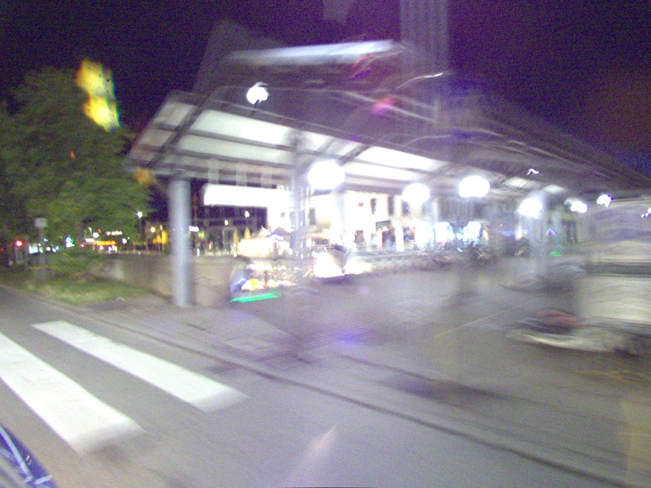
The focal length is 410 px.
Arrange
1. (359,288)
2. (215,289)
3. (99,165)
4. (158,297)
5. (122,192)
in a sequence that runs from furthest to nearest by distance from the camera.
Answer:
(122,192) > (99,165) > (359,288) > (158,297) > (215,289)

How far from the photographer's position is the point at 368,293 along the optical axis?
9862 mm

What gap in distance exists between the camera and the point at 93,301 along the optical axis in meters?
9.39

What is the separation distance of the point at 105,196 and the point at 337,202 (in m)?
34.6

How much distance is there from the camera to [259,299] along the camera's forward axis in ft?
30.1

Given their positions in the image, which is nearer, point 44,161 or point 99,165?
point 99,165

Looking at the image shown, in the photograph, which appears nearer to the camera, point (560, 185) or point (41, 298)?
point (41, 298)

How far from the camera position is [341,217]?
150ft

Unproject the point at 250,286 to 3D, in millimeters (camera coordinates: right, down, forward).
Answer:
(-2122, 1175, 11650)

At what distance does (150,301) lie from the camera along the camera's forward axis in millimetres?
9527

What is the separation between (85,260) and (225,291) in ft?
20.5

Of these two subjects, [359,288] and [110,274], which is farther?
[110,274]

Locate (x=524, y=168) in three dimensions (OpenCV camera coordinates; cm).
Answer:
(949, -348, 1917)

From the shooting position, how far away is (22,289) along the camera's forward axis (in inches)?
486

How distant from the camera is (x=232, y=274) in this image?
29.1 ft

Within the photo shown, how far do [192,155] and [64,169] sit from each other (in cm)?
476

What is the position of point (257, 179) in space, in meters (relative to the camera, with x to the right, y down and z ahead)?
(-2.18, -2.05, 13.18)

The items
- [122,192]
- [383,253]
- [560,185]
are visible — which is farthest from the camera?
[560,185]

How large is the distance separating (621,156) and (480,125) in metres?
1.49

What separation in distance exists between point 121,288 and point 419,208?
103 feet

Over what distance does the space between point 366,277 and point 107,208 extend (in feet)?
27.3

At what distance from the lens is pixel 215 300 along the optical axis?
8.66 metres

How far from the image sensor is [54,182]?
12271mm
